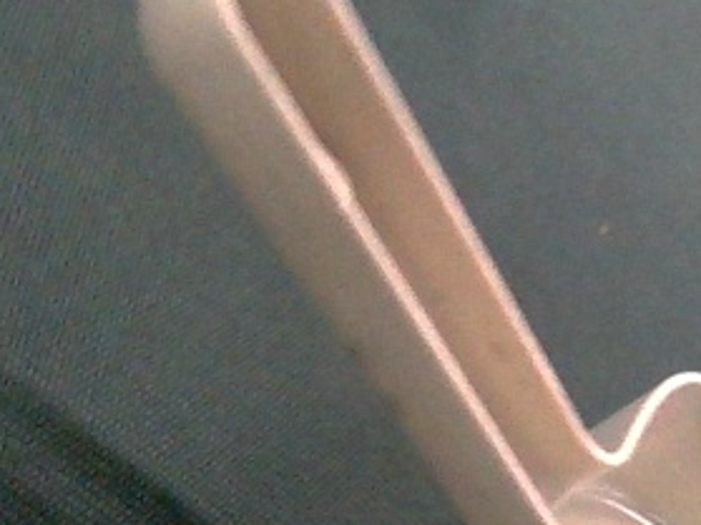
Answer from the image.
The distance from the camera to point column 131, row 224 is 9 in.
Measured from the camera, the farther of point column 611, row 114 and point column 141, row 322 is point column 611, row 114.
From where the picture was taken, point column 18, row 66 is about 9 in away.
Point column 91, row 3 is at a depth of 10 in.
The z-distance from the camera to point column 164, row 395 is 8 in.
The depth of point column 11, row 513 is 7 in.
